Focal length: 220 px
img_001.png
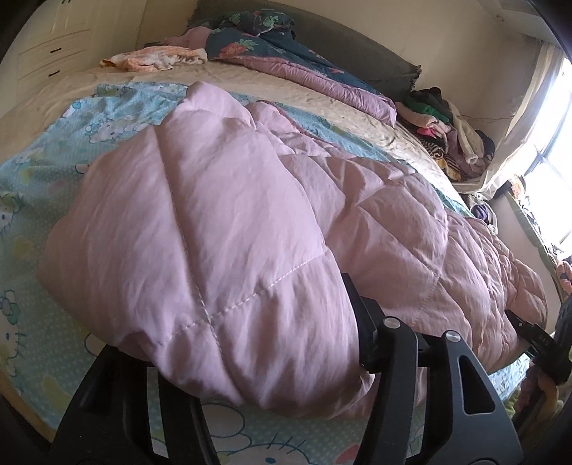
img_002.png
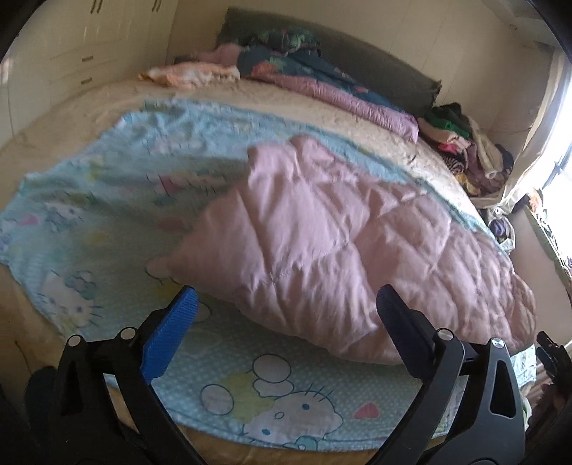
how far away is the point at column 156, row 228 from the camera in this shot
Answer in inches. 8.5
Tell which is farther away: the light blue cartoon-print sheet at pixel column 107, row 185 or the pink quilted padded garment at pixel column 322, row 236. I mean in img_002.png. light blue cartoon-print sheet
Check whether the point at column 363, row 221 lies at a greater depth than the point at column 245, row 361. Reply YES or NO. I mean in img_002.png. YES
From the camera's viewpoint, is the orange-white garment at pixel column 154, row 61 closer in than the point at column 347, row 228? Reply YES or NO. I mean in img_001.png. NO
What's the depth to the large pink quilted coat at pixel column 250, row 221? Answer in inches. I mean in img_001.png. 2.7
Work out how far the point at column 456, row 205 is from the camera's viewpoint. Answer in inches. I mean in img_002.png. 26.9
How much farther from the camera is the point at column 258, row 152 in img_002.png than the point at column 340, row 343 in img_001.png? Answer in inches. 4.1
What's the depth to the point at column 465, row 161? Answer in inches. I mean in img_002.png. 51.1
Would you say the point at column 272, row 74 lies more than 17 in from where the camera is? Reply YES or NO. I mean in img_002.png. YES
